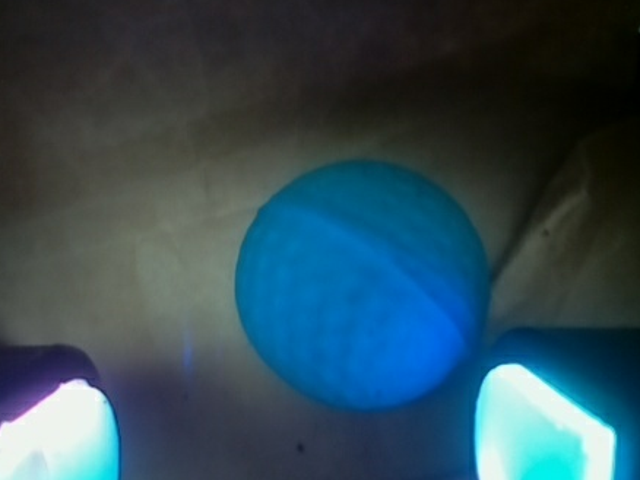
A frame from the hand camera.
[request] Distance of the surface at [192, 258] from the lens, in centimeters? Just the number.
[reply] 10.1
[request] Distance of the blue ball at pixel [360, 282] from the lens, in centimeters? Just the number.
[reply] 6.5
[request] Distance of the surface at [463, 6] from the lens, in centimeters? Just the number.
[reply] 8.5
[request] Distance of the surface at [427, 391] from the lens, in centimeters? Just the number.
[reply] 7.2
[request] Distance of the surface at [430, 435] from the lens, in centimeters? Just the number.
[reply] 10.0
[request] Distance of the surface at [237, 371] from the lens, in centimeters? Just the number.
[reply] 10.0
